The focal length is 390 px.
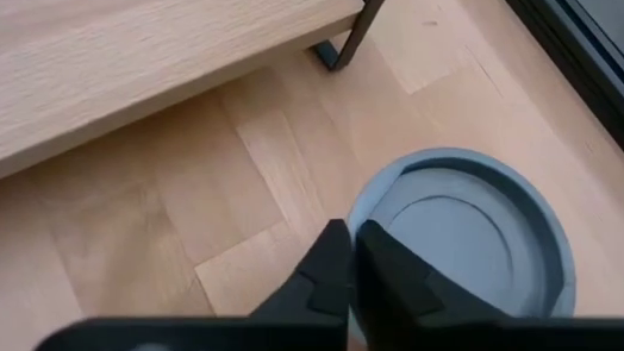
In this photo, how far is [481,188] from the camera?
12.9 centimetres

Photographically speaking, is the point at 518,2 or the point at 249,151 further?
the point at 518,2

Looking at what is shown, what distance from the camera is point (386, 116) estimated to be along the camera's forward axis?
213 mm

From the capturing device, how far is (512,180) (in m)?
0.125

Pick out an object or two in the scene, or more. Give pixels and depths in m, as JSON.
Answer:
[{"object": "blue-grey-topped can", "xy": [473, 245], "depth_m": 0.124}]

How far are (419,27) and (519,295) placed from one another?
0.175m

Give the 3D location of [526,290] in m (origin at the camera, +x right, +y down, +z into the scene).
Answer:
(0.069, 0.037, 0.121)

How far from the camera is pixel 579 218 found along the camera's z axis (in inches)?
8.26

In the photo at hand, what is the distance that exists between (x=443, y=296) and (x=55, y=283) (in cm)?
16.6

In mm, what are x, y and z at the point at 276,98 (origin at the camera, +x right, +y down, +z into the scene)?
(-19, -41, 207)

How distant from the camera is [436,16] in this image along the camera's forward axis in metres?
0.243

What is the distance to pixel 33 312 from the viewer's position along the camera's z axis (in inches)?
6.25

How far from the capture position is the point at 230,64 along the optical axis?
0.537 feet

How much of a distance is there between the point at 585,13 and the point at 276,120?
0.206m

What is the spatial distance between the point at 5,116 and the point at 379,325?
0.149 meters

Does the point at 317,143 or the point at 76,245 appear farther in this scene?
the point at 317,143

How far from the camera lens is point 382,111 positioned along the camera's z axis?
21.4 cm
